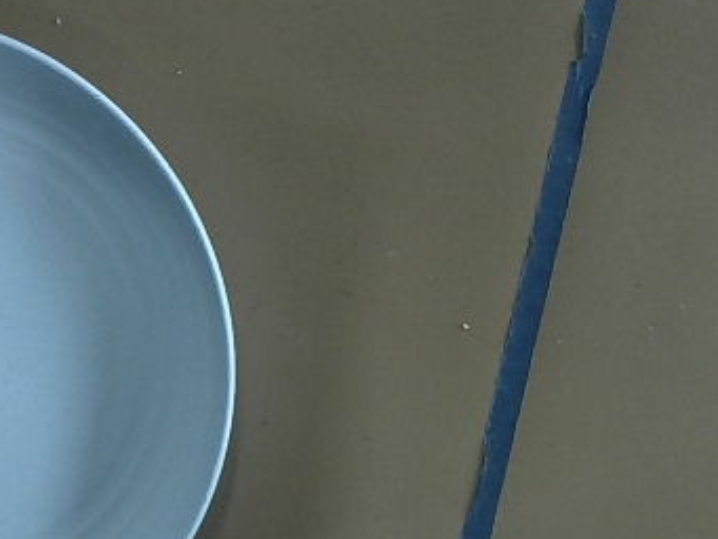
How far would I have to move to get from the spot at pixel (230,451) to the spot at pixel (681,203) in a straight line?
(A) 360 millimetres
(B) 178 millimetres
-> B
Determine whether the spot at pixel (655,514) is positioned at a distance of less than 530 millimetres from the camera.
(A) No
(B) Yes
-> B
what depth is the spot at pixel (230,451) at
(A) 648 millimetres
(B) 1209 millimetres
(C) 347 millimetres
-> C
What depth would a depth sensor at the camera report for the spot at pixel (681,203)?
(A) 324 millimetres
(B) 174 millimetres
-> A
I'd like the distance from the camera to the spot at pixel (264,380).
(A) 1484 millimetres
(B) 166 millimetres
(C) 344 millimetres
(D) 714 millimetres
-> C
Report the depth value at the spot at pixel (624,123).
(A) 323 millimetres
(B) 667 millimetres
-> A
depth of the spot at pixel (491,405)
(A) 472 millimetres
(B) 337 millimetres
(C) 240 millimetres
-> B
